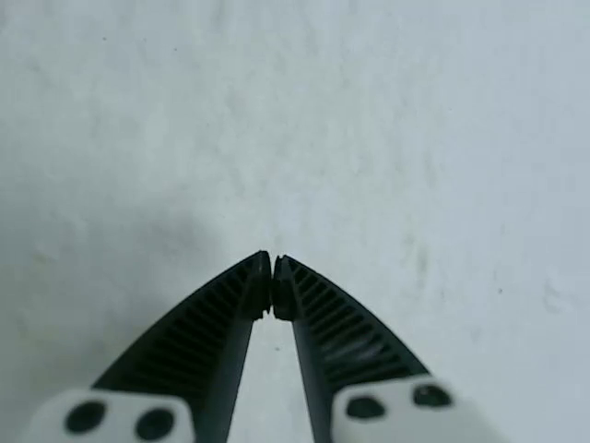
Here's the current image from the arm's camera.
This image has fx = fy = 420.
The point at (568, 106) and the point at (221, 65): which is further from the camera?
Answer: the point at (568, 106)
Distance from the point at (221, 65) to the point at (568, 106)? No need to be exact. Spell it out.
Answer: two hundred fifteen millimetres
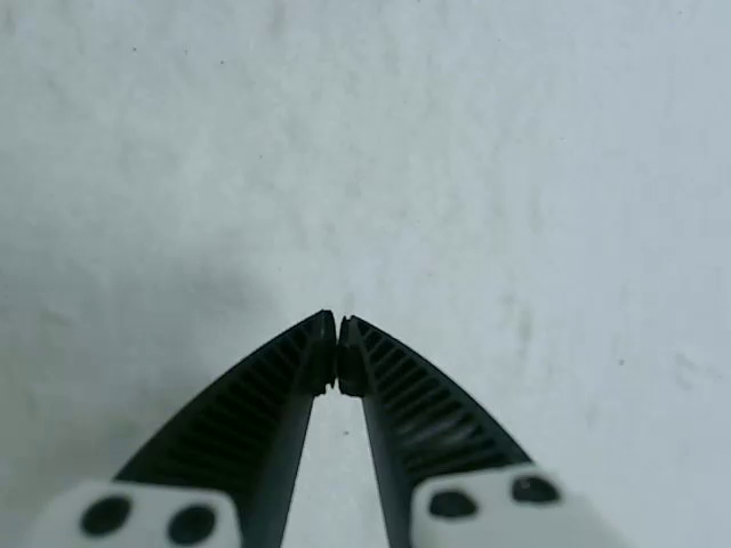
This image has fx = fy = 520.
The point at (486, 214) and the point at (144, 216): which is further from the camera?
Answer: the point at (486, 214)
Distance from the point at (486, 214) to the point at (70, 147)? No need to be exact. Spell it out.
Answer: one hundred thirty-nine millimetres
